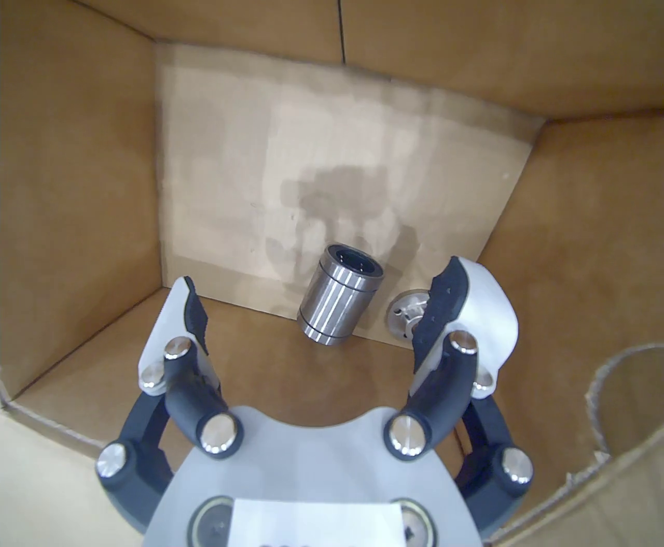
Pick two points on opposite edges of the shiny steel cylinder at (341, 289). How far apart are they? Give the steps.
True span: about 7.6 cm
Opposite edges: (317, 342), (359, 250)
Span in the image = sqrt((359 - 317)^2 + (342 - 250)^2) = 101 px
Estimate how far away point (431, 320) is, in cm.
9.3
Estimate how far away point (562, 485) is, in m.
0.09
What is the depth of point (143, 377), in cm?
7.7
